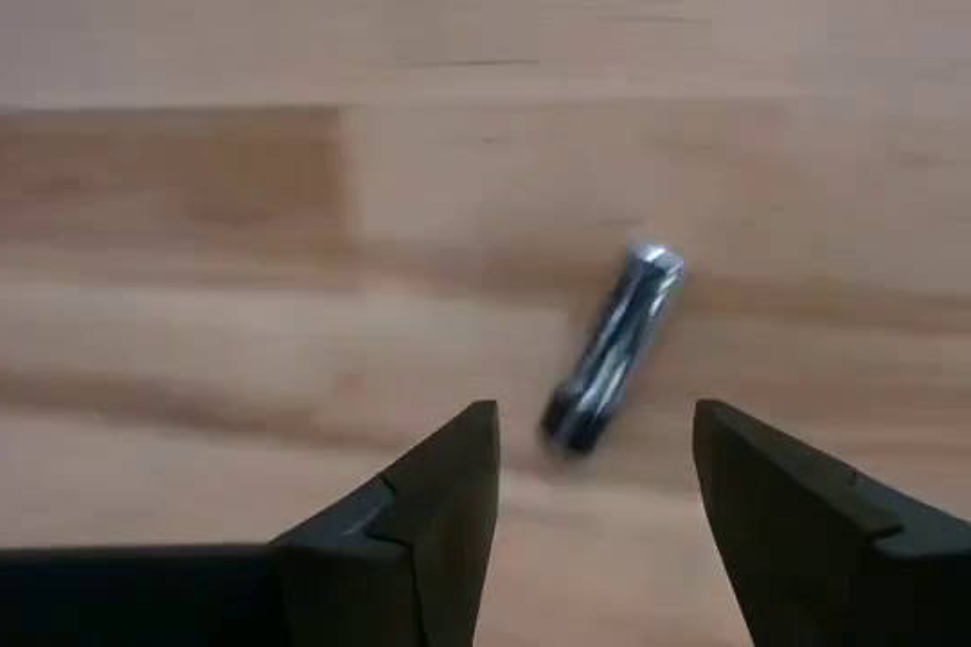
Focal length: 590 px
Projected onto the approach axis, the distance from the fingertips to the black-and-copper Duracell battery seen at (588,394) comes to 2.4 cm.
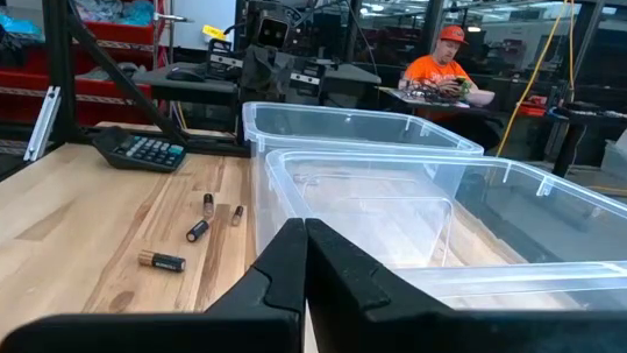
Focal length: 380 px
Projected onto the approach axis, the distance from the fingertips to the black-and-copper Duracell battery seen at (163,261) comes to 24.4 cm.
